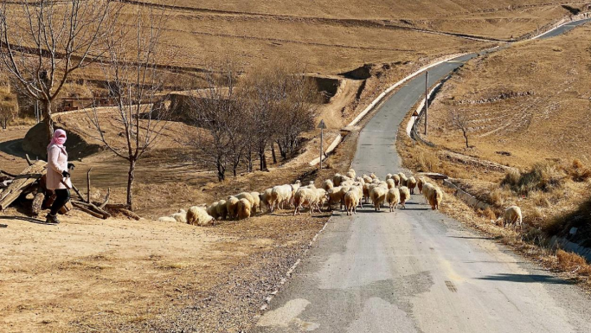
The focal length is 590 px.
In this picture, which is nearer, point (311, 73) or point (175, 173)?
point (175, 173)

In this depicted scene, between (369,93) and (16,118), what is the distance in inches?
1620

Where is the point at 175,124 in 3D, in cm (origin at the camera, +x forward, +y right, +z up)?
(5778, -1188, 419)

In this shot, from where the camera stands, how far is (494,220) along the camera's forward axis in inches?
749

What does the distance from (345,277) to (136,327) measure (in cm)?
401

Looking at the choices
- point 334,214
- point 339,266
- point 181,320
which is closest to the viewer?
point 181,320

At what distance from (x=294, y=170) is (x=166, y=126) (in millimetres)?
26748

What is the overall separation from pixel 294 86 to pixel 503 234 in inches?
1315

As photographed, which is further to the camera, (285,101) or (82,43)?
(285,101)

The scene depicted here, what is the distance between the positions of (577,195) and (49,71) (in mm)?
18935

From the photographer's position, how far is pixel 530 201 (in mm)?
22906

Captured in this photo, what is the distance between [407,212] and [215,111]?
17.9 meters

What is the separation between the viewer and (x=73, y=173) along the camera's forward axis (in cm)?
4247

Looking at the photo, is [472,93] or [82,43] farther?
[472,93]

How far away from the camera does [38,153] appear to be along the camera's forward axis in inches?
2040

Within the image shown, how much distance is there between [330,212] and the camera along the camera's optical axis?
19.4 m

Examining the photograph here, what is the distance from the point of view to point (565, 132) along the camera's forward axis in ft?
177

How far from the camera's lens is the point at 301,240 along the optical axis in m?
14.1

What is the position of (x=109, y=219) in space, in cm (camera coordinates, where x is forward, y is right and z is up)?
(1461, -465, -132)

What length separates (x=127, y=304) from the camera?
7.80 metres

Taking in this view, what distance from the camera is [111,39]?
1808 centimetres

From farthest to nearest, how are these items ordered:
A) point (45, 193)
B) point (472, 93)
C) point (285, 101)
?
point (472, 93) > point (285, 101) > point (45, 193)

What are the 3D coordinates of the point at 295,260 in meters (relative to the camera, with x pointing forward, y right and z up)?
(11.27, 0.00, -1.82)
